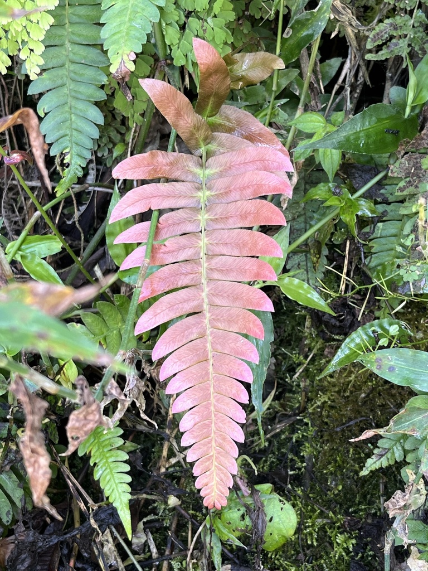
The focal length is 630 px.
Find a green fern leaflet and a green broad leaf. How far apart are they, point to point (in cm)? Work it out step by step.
Green fern leaflet: pixel (110, 469), depth: about 40.3 cm
Green broad leaf: pixel (261, 365), depth: about 40.4 cm
Gap across the image: about 11.7 cm
Depth gap = 40.4 - 40.3 = 0.1 cm
Total distance = sqrt(gap across the image^2 + depth gap^2) = sqrt(11.7^2 + 0.1^2) = 11.7 cm
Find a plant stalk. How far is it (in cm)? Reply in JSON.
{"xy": [136, 289], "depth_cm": 36.9}
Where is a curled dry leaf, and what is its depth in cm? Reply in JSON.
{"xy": [34, 446], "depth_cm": 27.6}
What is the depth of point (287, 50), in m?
0.41
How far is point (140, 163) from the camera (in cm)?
37.2
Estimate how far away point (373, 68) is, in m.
0.47
